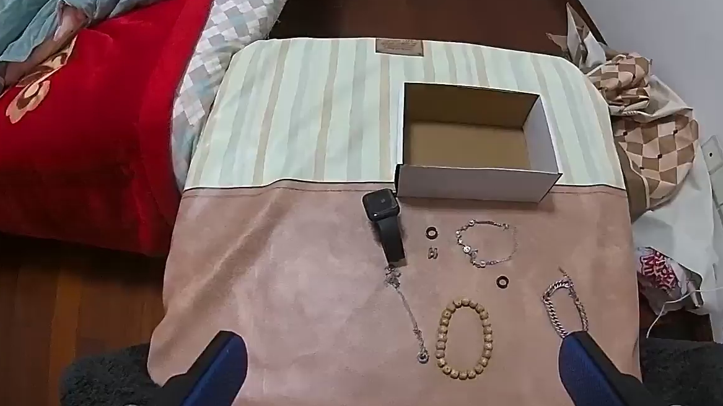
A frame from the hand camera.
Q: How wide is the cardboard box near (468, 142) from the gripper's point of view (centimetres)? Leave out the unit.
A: 19.2
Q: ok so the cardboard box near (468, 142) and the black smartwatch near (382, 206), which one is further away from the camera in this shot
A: cardboard box
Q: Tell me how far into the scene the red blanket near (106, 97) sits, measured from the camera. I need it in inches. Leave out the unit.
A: 16.8
